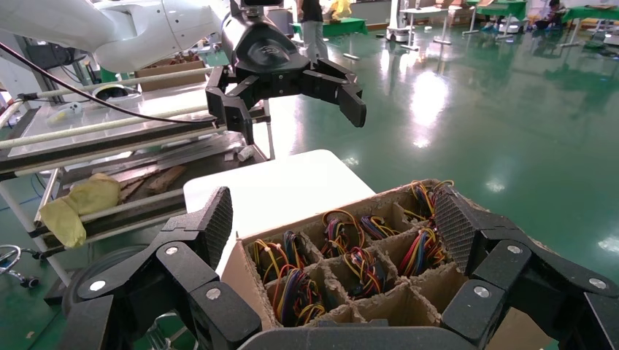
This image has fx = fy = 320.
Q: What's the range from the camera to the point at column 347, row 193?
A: around 98.8 centimeters
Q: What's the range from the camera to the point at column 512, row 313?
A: around 38.7 centimeters
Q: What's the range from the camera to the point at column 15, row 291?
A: around 159.2 centimeters
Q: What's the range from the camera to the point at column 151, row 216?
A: around 178.2 centimeters
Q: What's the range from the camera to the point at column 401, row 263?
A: around 49.2 centimeters
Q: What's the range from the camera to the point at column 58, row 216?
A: around 152.9 centimeters
